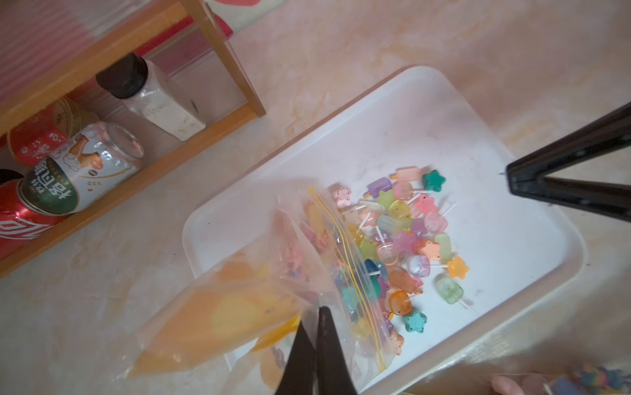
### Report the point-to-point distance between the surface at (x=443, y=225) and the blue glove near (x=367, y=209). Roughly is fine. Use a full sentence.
This photo doesn't show any blue glove.

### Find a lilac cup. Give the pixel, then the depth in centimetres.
The camera can't see the lilac cup from here.

